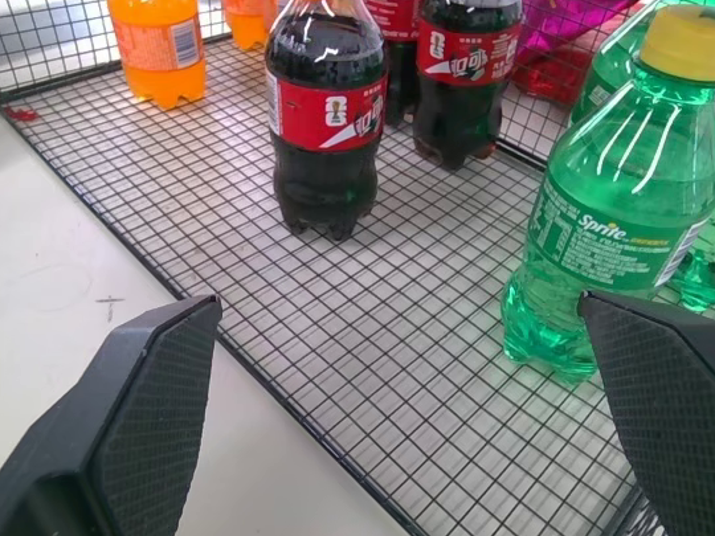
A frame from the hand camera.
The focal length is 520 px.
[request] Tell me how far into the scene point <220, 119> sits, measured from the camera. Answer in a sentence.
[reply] I'd estimate 0.405 m.
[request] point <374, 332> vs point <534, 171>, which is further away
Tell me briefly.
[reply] Point <534, 171>, by depth.
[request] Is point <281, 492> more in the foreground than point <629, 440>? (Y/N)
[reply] N
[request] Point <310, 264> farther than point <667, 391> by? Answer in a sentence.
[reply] I'd say 0.224 m.
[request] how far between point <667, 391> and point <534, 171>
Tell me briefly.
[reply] Looks like 0.326 m.
